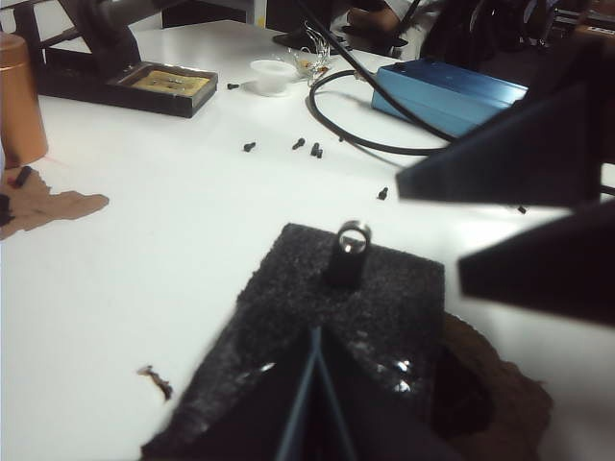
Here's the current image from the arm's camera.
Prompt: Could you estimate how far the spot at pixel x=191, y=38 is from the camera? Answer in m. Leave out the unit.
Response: 0.551

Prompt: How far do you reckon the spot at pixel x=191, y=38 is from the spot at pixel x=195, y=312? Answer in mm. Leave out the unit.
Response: 471

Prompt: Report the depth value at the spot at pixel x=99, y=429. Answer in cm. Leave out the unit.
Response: 14.1

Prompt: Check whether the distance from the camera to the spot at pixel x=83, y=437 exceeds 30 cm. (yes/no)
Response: No.

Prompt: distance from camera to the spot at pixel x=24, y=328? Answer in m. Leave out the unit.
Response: 0.169

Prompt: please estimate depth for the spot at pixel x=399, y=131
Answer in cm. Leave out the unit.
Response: 37.9

